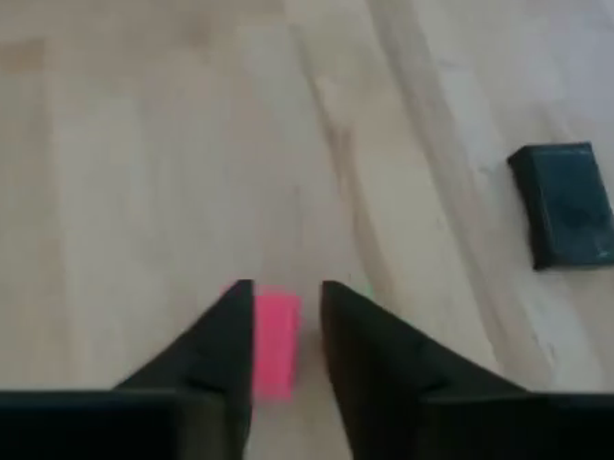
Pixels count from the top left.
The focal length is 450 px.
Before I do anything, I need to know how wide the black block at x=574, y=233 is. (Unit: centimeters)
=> Looks like 3.6 cm.
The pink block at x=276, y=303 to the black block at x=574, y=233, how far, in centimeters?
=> Straight line: 14.6 cm.
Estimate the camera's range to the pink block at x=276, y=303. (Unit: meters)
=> 0.177 m, roughly.
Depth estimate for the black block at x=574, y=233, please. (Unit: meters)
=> 0.204 m from the camera.
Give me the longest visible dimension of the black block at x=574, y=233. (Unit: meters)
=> 0.060 m end to end.
